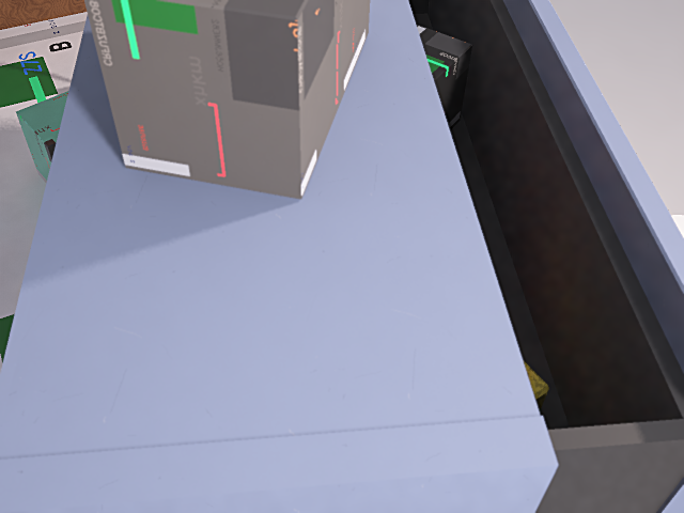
Is it the case that point (543, 383) is closer to the camera than point (41, 114)?
=> Yes.
how far away is point (70, 299) from point (535, 81)
=> Straight line: 27.7 cm.
Depth estimate for point (407, 290), please.
=> Around 25.4 cm.
point (70, 299) or point (611, 382) nearer to camera
=> Point (70, 299), by the look of it.
How far is point (48, 140) from where the picture was taken?
=> Its depth is about 66.0 cm.
Straight-line distance, point (611, 382) to point (543, 383)?
=> 4.5 cm
Say how far point (48, 140) is from point (41, 114).
=> approx 4.0 cm
What's the z-distance of point (535, 81) from the camera?
=> It's about 41.1 cm away.
